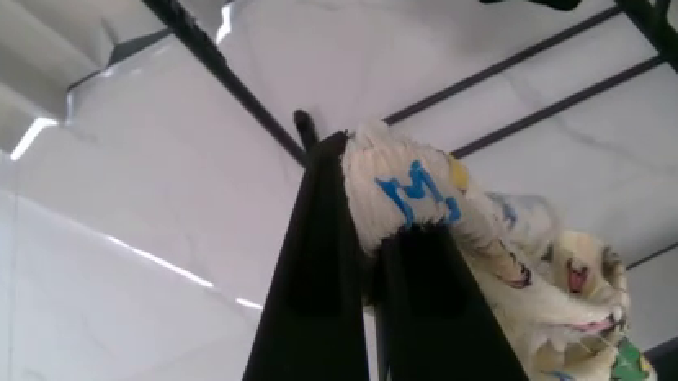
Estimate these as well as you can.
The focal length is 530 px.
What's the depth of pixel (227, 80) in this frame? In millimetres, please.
Roughly 767 mm from the viewpoint.

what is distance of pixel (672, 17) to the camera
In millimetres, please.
Approximately 1032 mm.

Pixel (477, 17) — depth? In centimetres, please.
About 118.0 cm from the camera.

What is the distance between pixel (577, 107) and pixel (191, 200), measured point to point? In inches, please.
That's roughly 33.6 in.

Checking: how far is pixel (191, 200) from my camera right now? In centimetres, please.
It's about 124.1 cm away.

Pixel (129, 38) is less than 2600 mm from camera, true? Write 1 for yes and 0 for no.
1

